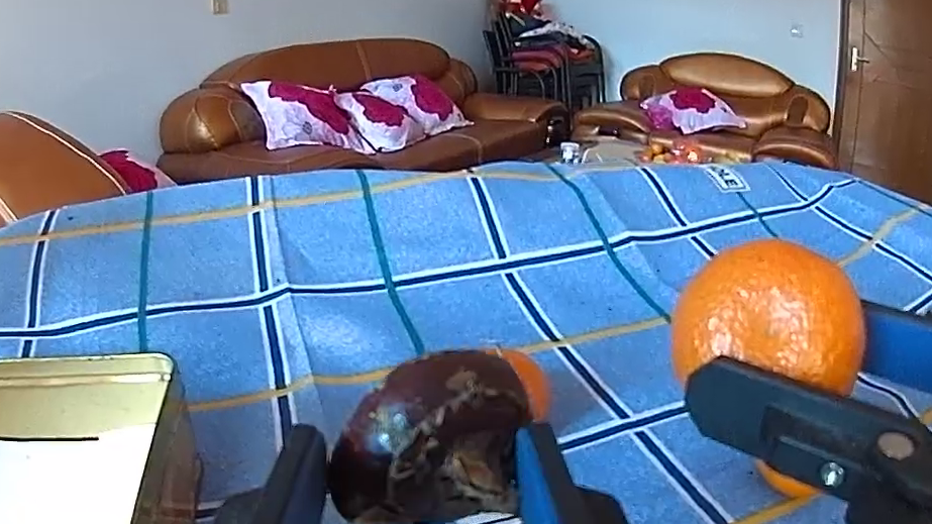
<question>Does the width of the dark brown fruit @ [428, 444] exceed 7.9 centimeters?
(a) Yes (b) No</question>
<answer>(b)</answer>
<question>Estimate the camera's range to the dark brown fruit @ [428, 444].
(a) 24.1 centimeters (b) 11.0 centimeters (c) 2.3 centimeters (d) 5.0 centimeters</question>
<answer>(b)</answer>
<question>the orange @ [770, 303] vs the gold tin tray @ [70, 395], which is further away
(a) the gold tin tray (b) the orange</question>
<answer>(a)</answer>
